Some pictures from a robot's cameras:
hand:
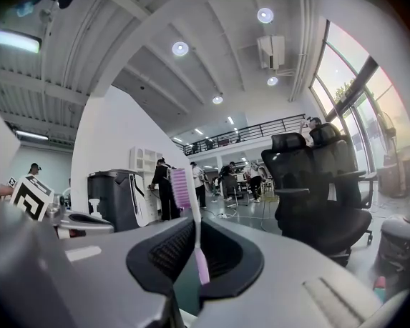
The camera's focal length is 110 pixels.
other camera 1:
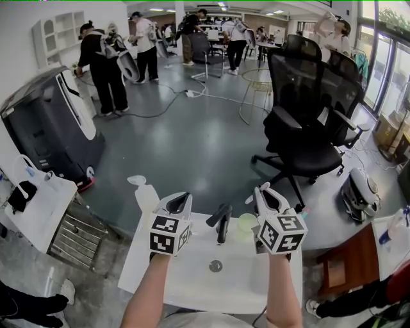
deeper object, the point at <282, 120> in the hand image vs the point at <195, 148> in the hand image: The point at <195, 148> in the hand image.
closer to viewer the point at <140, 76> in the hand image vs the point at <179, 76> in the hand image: The point at <140, 76> in the hand image.
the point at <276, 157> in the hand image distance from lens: 0.8m.
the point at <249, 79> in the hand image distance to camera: 4.6m.
